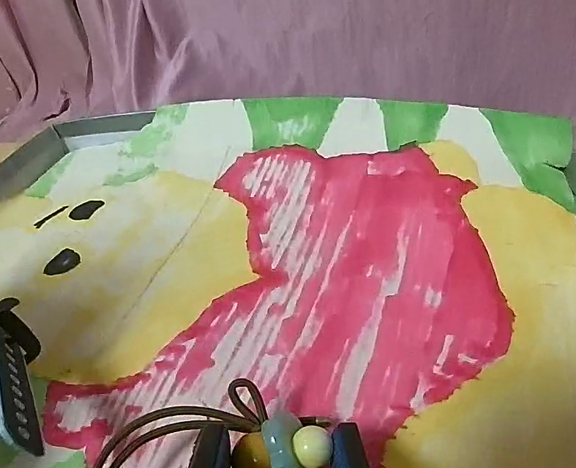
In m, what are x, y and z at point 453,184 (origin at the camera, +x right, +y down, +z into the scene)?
(0.078, -0.026, 0.203)

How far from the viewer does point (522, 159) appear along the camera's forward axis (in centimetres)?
19.9

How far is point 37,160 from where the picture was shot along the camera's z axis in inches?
11.59

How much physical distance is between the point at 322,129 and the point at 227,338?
128 mm

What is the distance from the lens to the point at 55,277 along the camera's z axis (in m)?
0.21

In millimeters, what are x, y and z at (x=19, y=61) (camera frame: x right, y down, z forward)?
(-970, -696, 1378)

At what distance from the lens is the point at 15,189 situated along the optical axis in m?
0.28

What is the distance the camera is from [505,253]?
0.17 m

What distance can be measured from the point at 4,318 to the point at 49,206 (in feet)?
0.50

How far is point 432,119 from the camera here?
0.720 feet

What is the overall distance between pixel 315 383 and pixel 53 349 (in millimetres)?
112

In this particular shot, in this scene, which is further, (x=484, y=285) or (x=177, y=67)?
(x=177, y=67)

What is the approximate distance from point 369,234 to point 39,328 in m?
0.15

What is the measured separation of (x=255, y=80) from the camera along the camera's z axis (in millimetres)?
812

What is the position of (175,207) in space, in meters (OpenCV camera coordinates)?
(-0.060, -0.015, 0.235)

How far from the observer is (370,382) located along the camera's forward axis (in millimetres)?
141

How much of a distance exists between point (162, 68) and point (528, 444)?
831mm

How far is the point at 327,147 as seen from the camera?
0.770ft

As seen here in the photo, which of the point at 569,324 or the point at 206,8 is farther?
the point at 206,8

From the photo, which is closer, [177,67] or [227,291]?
[227,291]

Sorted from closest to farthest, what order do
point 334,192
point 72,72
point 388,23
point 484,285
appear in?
point 484,285 → point 334,192 → point 388,23 → point 72,72

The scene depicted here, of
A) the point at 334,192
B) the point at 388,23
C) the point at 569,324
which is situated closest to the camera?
the point at 569,324

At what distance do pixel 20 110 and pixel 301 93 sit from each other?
1.23 metres
